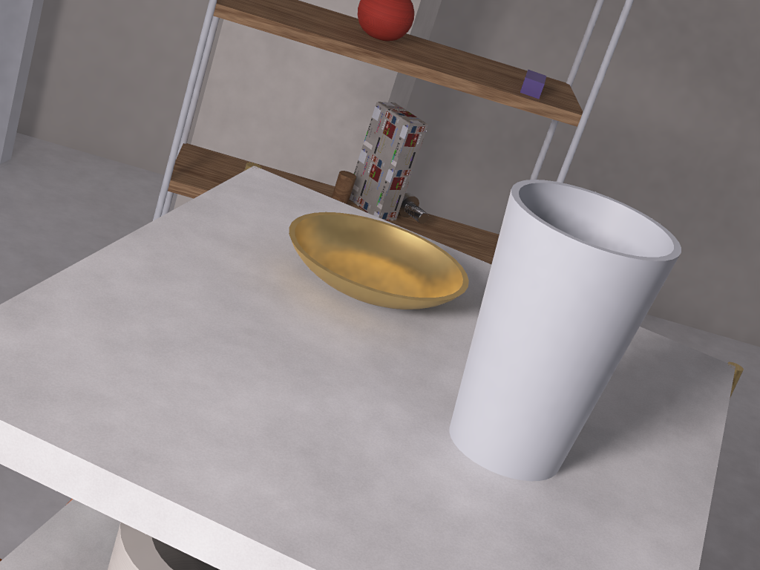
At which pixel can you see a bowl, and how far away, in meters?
[377,261], 0.672 meters

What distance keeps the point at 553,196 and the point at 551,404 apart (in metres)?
0.085

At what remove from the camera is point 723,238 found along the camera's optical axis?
4341 millimetres

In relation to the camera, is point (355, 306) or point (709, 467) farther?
point (355, 306)

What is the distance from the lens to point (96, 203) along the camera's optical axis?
3889mm

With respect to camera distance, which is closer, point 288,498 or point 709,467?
point 288,498

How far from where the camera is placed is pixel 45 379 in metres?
0.485

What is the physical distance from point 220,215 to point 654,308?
153.61 inches

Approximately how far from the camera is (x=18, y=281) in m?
3.314

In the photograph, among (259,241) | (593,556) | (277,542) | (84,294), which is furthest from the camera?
(259,241)

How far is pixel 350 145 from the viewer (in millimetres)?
3186

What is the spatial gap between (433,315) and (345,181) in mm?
1411

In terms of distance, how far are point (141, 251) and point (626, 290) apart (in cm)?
23.6

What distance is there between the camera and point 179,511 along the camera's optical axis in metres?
0.441

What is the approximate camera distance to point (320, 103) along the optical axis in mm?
3169

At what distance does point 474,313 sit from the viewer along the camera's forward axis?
26.01 inches

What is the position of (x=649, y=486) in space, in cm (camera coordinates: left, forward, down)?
(-11.3, 55.3, 8.4)

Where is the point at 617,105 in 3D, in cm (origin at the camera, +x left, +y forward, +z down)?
(-74.8, 415.9, -56.6)
